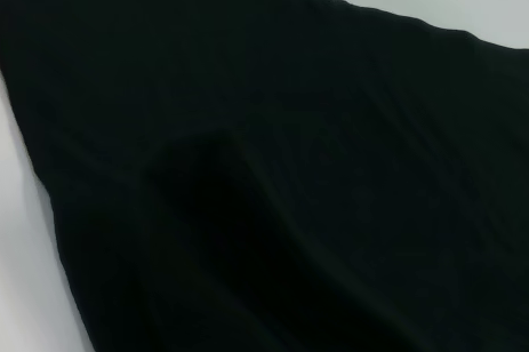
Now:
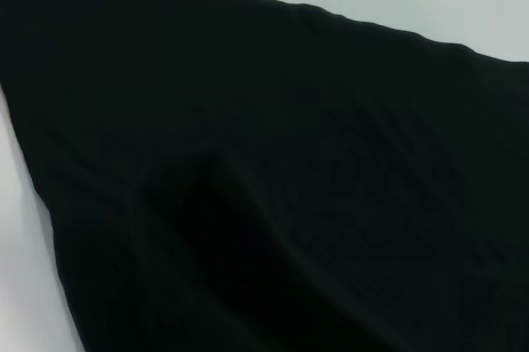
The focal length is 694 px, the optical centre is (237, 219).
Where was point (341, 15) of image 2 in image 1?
[343, 0]
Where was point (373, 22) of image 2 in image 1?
[376, 8]
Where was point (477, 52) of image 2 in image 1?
[480, 38]
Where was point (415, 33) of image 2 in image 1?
[418, 19]
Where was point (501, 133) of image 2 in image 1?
[505, 120]
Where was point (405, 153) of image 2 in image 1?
[410, 140]
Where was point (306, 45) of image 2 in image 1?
[309, 30]
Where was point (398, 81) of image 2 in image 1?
[402, 67]
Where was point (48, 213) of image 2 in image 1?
[48, 197]
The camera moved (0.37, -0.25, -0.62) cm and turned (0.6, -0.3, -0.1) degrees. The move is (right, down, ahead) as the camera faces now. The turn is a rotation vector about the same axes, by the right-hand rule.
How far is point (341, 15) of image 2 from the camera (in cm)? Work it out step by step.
Same point in image 1: (343, 0)
Lens distortion: small
With the camera's turn undone = (343, 0) rotated by (-0.6, 0.3, 0.1) degrees = (347, 8)
Shift in y = 8 − 15 = -7 px, too small to triangulate
Depth by eye ≈ 53.7 cm
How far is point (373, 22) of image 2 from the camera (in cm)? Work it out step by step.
Same point in image 1: (376, 8)
Lens distortion: small
With the camera's turn undone = (376, 8) rotated by (-0.6, 0.3, 0.1) degrees = (380, 16)
Shift in x = 380 − 373 = 7 px, too small to triangulate
Depth by eye ≈ 57.4 cm
